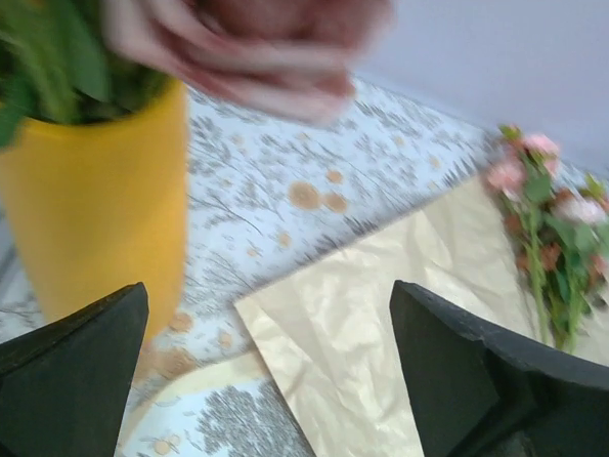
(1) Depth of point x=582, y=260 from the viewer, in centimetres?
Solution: Approx. 57.1 centimetres
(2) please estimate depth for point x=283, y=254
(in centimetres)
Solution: Approx. 47.6 centimetres
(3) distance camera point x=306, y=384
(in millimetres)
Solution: Approx. 398 millimetres
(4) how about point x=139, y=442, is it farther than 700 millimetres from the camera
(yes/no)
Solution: No
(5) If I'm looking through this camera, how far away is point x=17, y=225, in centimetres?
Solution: Approx. 20.7 centimetres
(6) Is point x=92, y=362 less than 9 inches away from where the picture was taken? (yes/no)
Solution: Yes
